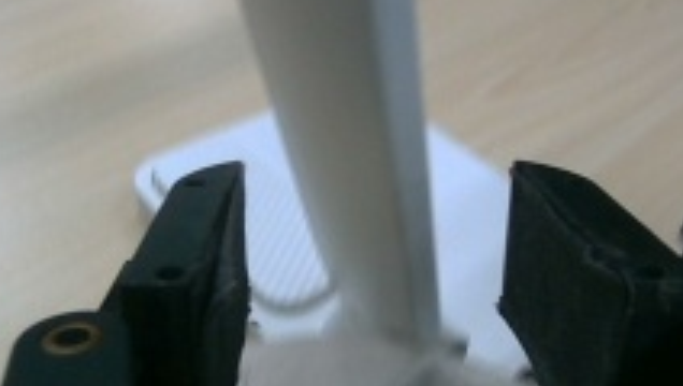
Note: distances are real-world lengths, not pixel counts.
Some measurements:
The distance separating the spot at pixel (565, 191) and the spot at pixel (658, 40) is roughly thirty-four centimetres.
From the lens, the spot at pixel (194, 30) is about thirty-eight centimetres away.
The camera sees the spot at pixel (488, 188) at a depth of twenty-eight centimetres.
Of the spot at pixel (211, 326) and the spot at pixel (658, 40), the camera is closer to the spot at pixel (211, 326).
